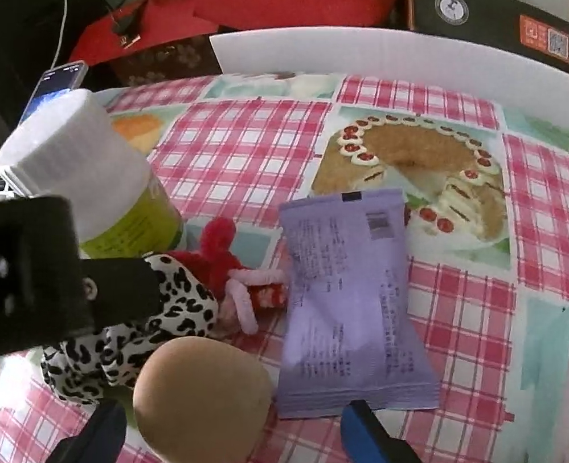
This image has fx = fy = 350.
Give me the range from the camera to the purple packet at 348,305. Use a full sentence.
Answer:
From the lens, the purple packet at 348,305 is about 135 mm away.
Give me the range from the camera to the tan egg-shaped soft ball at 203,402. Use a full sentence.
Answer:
From the lens, the tan egg-shaped soft ball at 203,402 is about 99 mm away.
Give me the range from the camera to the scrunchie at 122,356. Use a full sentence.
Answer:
From the lens, the scrunchie at 122,356 is about 106 mm away.
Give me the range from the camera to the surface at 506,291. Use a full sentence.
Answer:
From the lens, the surface at 506,291 is about 140 mm away.
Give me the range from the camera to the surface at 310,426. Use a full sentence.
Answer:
From the lens, the surface at 310,426 is about 117 mm away.
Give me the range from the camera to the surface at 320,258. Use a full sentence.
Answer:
From the lens, the surface at 320,258 is about 151 mm away.
